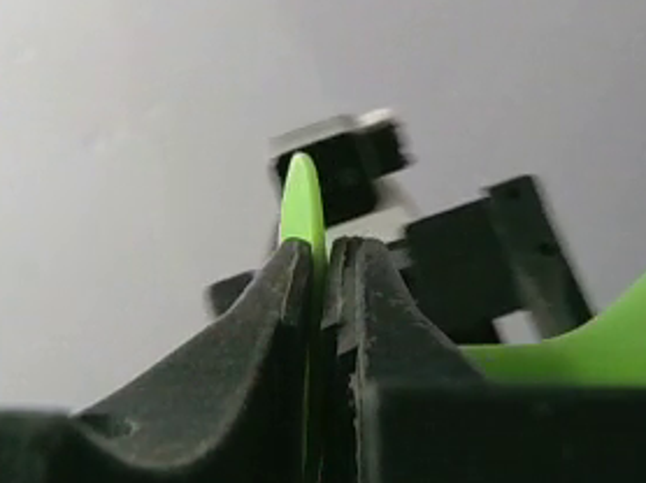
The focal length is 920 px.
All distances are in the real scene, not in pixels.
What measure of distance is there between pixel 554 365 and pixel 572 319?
0.467 feet

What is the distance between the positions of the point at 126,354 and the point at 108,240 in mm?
119

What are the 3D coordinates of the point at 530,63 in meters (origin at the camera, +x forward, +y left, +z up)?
(0.785, -0.183, 0.156)

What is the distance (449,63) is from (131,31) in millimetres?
303

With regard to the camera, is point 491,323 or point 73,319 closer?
point 491,323

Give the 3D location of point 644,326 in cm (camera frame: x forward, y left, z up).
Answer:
(16.5, -5.9, -1.5)

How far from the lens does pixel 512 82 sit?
793 millimetres

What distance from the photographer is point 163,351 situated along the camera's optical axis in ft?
3.098

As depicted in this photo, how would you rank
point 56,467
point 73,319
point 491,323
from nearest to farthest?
point 56,467 → point 491,323 → point 73,319

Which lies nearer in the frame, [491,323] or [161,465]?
[161,465]

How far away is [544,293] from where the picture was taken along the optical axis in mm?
316

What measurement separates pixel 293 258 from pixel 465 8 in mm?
703

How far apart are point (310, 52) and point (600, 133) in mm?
271

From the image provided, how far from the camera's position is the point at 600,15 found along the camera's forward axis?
0.760 m

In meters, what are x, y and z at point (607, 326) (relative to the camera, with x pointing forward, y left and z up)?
(0.168, -0.053, -0.016)

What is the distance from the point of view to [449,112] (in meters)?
0.813

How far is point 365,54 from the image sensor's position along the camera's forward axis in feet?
2.679

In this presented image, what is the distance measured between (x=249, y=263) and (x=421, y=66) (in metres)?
0.254

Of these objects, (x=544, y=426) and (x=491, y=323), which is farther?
(x=491, y=323)

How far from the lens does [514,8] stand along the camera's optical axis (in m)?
0.776

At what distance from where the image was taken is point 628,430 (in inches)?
1.34

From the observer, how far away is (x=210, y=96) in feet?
2.824

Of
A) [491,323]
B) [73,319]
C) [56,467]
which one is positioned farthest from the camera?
[73,319]
